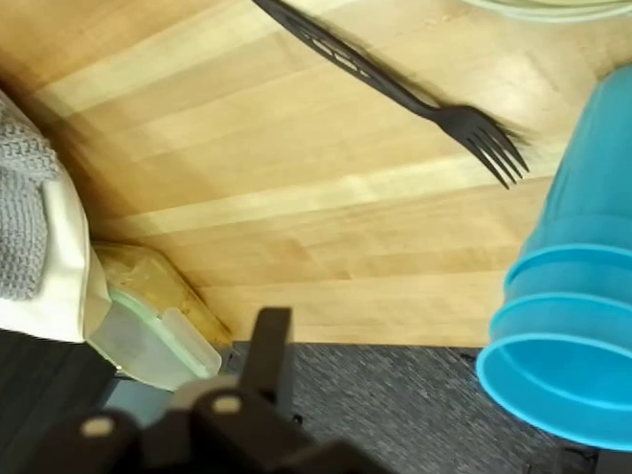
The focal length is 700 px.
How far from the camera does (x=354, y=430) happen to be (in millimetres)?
3904

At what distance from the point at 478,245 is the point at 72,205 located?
325 mm

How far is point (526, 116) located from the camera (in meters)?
0.350

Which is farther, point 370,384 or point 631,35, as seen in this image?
point 370,384

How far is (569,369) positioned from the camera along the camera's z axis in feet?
0.876

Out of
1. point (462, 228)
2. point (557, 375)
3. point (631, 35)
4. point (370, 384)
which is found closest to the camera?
point (557, 375)

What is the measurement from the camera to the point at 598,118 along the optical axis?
27.6 centimetres

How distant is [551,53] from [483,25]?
33 mm

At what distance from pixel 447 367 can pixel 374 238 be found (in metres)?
2.482

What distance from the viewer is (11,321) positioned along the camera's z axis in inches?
23.71

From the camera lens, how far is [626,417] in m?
0.255

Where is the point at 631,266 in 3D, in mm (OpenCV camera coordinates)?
(105, 10, 228)

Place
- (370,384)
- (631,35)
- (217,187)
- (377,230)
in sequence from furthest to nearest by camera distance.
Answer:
(370,384), (217,187), (377,230), (631,35)

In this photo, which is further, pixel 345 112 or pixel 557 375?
pixel 345 112

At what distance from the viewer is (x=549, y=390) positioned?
0.889 feet

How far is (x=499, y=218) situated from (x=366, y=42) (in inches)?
5.46

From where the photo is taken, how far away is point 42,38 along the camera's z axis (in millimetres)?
474

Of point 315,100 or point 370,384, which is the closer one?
point 315,100

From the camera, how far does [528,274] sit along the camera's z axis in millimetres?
243

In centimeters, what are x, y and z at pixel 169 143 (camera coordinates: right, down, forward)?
(-10.3, -6.6, 50.9)

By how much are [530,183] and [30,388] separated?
0.809m

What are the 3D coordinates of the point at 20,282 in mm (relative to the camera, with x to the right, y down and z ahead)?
(-235, 36, 576)

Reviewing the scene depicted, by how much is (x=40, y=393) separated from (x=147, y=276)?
0.435 m
